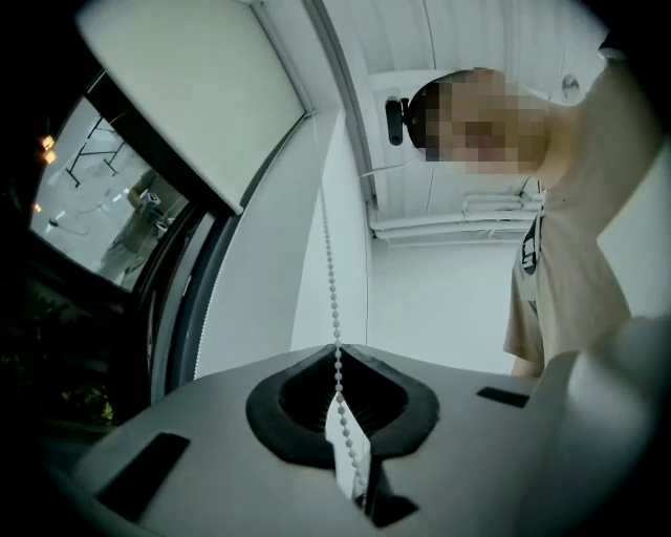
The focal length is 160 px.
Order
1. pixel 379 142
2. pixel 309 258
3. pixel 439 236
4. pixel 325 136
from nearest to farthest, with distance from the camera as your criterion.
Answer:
pixel 309 258, pixel 325 136, pixel 379 142, pixel 439 236

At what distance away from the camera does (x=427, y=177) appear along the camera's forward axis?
54.35 inches

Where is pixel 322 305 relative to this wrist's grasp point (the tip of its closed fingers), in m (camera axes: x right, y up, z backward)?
(-0.035, -0.020, -0.193)

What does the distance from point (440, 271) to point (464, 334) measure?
0.724 m

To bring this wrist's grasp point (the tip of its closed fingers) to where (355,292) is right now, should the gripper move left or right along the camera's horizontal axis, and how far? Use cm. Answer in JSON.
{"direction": "right", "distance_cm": 7.4}

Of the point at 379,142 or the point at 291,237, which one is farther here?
the point at 379,142

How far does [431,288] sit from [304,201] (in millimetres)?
1693

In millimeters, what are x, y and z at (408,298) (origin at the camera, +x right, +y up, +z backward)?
(766, -325, -1593)

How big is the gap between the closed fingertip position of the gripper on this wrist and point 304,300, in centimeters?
14.6

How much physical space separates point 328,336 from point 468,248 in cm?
213.6

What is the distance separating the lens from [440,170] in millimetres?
1267

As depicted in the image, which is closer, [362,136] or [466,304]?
[362,136]

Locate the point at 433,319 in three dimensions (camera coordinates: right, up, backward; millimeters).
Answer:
(984, -522, -1427)

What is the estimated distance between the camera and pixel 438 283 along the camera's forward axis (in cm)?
156.8

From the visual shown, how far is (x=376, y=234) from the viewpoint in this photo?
5.539 ft

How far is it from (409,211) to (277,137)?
179.0 centimetres

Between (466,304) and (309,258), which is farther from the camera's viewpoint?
(466,304)

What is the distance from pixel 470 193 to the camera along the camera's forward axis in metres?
1.418

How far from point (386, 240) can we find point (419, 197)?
0.662m

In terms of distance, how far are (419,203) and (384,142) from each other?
89.3cm

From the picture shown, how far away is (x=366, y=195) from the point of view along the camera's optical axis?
5.580 feet

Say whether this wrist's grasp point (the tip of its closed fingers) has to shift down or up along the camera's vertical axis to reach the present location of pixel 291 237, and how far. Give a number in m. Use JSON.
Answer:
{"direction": "up", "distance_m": 0.111}

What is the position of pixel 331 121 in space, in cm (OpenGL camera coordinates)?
(-2.1, 67.0, -57.2)

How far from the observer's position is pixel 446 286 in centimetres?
152.9

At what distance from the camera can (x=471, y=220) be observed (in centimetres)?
130.4

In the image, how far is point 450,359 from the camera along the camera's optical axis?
3.987 ft

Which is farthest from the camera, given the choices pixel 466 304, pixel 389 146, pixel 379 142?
pixel 466 304
